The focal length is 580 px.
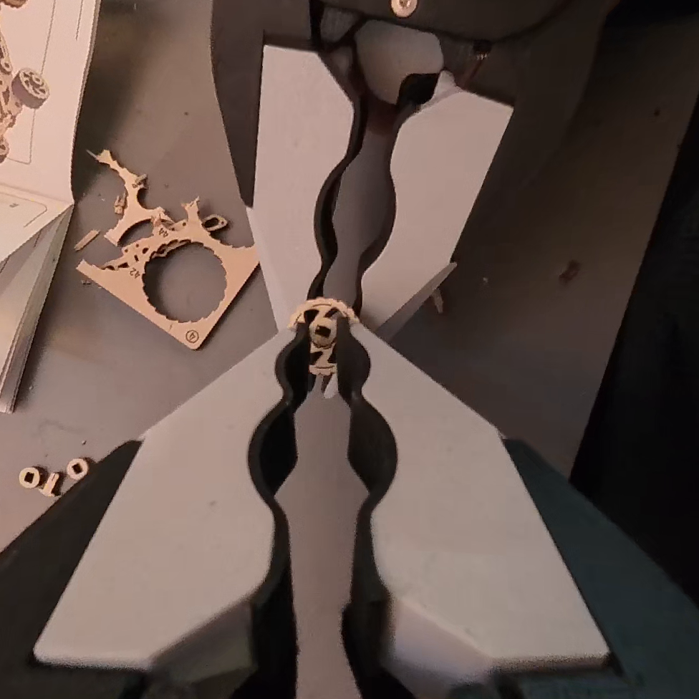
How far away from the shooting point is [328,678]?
0.703 feet

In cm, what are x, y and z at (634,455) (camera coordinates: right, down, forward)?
(10.1, 3.9, 20.9)

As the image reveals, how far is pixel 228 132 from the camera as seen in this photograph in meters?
0.155

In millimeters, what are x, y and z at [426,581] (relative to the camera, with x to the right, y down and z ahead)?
(9, 29, 70)

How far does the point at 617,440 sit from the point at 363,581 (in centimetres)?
17.9

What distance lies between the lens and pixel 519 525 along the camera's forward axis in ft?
0.259

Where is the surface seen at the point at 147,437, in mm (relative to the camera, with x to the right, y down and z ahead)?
(-34, 15, 93)

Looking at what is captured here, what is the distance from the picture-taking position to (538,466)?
0.090 meters

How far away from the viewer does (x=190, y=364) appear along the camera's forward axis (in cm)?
22.8

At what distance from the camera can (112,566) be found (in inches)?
2.76

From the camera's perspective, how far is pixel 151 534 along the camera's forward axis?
0.246 ft

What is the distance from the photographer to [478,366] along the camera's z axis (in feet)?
0.762

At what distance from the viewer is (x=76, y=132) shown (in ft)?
0.782
